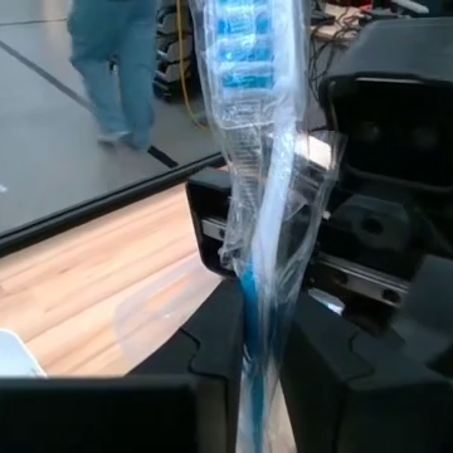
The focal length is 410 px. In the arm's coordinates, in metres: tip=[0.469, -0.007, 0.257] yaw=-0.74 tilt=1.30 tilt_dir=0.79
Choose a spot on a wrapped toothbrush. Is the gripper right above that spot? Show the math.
Wrapped toothbrush: at (257, 151)
Going straight down, the gripper lands at: (258, 301)
Gap right in the picture ≈ -0.007 m
Gap up in the picture ≈ 0.010 m
Picture right, in the arm's axes = (cos(yaw), sin(yaw)) = (cos(-0.74), sin(-0.74)) = (0.738, -0.674)
Picture up, in the arm's axes = (-sin(yaw), cos(yaw)) = (0.674, 0.738)
Move = gap right × picture right + gap up × picture up = -0.007 × (0.738, -0.674) + 0.010 × (0.674, 0.738) = (0.002, 0.012) m
Target = tip + move = (0.469, -0.007) + (0.002, 0.012) = (0.471, 0.005) m
Distance to move = √(0.002² + 0.012²) = 0.012 m
Lined up (within 0.02 m)? 0.012 < 0.02, so yes
